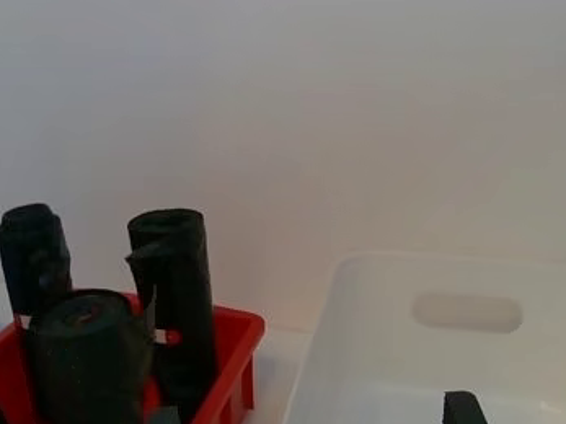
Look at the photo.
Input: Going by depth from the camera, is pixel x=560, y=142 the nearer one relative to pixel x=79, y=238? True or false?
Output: True
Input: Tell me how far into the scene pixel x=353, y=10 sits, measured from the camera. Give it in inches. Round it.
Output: 19 inches
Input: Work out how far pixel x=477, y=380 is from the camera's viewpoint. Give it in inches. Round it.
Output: 19 inches
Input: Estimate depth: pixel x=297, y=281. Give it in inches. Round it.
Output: 23 inches
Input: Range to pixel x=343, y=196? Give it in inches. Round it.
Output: 21 inches
